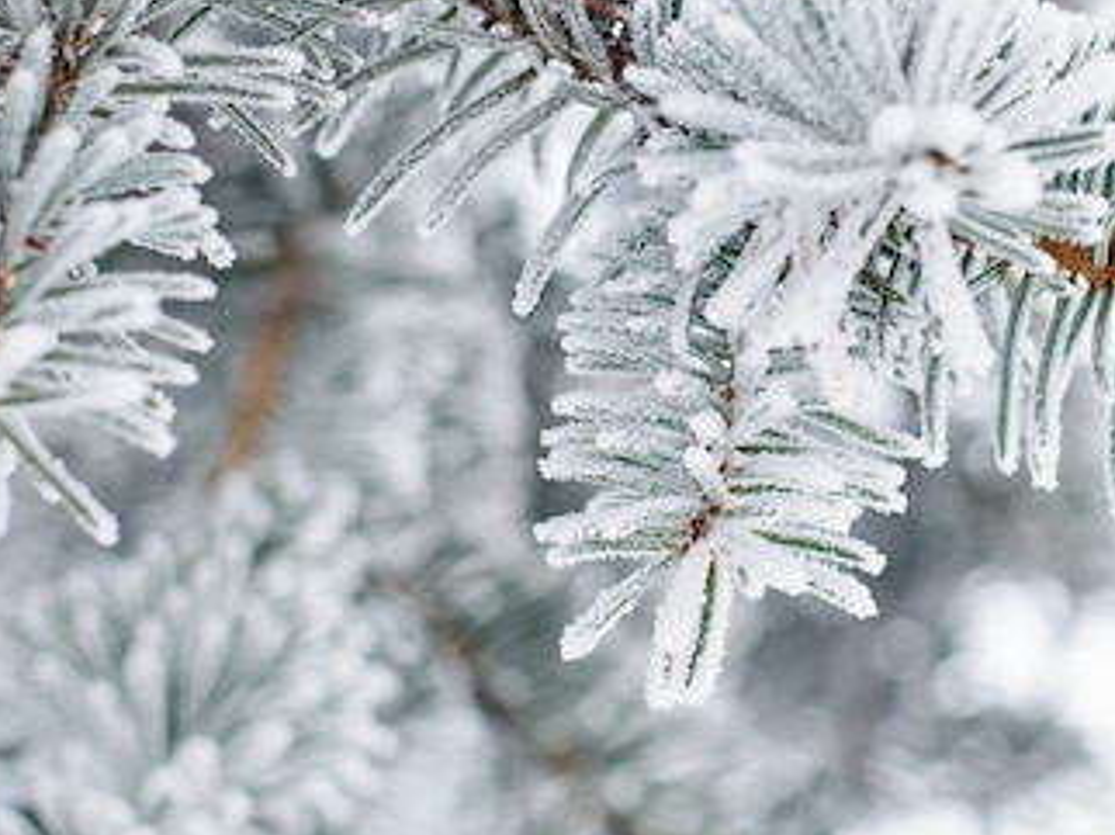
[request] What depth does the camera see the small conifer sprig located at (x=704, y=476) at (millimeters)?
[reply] The z-distance from the camera to the small conifer sprig located at (x=704, y=476) is 303 mm.
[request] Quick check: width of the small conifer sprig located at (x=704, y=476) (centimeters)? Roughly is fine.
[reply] To grasp the small conifer sprig located at (x=704, y=476), the gripper must open about 4 cm.
